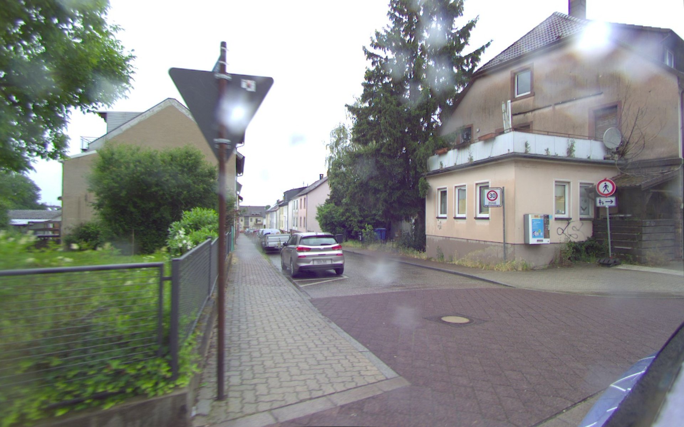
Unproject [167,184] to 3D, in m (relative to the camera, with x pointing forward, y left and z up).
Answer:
(16.22, 7.80, 1.12)

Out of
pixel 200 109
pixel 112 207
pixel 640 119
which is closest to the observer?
pixel 200 109

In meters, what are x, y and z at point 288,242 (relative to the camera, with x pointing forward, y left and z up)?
(13.77, 1.91, -1.22)

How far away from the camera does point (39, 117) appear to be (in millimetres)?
9568

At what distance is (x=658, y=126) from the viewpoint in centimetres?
1364

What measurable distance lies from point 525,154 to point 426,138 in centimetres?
784

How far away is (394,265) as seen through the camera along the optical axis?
15.0 meters

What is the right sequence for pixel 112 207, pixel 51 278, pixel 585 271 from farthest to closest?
pixel 112 207 → pixel 585 271 → pixel 51 278

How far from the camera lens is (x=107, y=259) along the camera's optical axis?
12.1 m

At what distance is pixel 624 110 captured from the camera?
47.7ft

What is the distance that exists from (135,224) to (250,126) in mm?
15972

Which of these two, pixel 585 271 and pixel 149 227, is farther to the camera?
pixel 149 227

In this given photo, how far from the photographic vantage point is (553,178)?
13173 mm

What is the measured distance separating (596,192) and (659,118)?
3.50m

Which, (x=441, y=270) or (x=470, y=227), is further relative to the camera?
(x=470, y=227)

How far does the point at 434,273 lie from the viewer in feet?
40.2

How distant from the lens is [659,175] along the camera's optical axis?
1247cm

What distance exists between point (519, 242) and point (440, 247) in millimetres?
4787

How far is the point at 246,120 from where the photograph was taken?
294 cm

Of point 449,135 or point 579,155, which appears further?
point 449,135

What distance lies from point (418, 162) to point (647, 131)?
367 inches

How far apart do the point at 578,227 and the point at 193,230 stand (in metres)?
13.6

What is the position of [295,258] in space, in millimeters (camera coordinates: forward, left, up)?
(11433, 1364, -1543)
